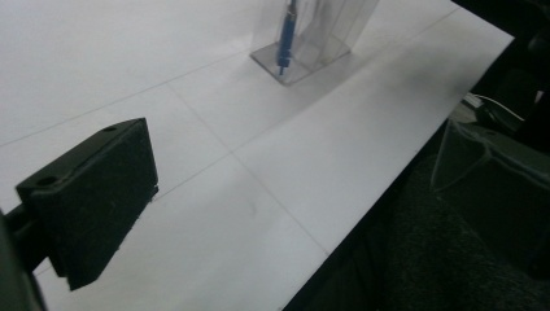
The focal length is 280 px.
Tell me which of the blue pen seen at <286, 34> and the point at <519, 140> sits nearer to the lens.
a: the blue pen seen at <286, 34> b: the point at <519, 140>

a

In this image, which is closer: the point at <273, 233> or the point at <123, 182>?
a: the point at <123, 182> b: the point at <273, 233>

a

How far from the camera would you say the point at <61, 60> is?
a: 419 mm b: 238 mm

b

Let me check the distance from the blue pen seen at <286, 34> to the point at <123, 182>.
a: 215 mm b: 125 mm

a

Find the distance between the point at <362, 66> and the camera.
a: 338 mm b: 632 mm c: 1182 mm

a

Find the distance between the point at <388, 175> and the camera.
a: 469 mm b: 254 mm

b

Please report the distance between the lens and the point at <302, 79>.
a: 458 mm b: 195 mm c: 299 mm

c

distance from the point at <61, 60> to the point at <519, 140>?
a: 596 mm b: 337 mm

a

